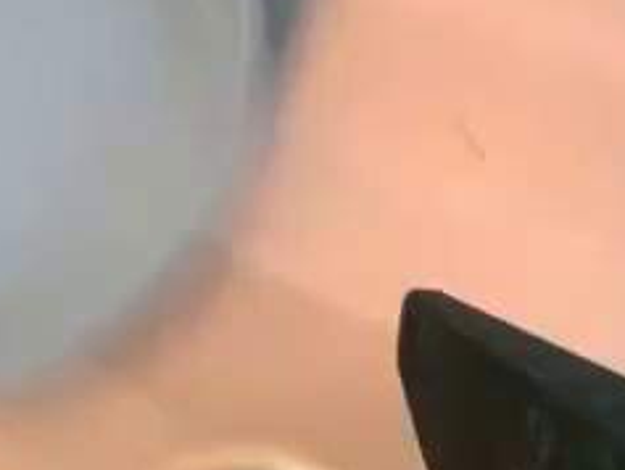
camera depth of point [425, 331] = 10.7 cm.
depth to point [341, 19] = 26.3 cm.
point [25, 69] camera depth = 26.2 cm.
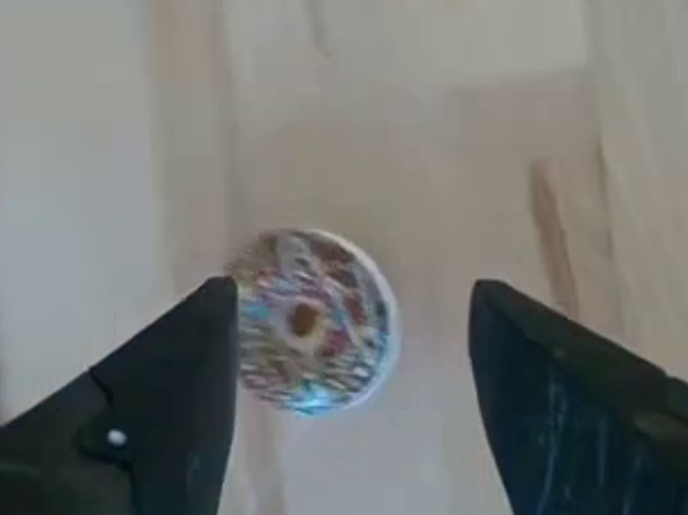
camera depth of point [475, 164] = 19.8 cm.
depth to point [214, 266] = 21.7 cm.
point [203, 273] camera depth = 21.9 cm.
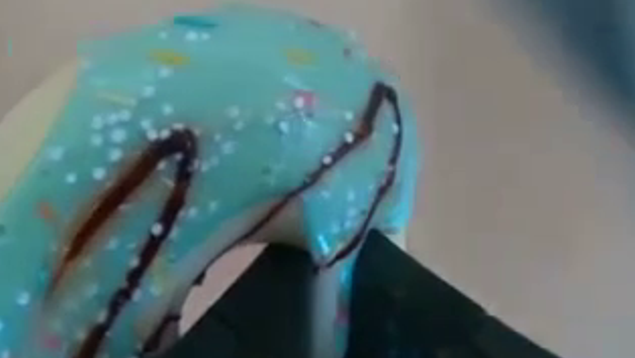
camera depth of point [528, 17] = 18.3 cm.
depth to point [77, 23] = 16.3 cm.
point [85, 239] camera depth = 8.6 cm.
